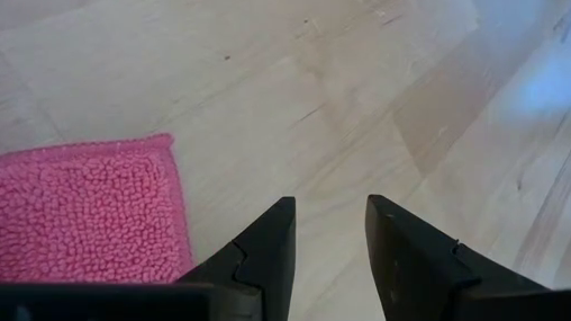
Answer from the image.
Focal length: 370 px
Using the gripper's own axes, the move from the fingertips to the pink cloth @ (79, 211) is 6.8 cm to the left, 0.5 cm up and 0.8 cm back.
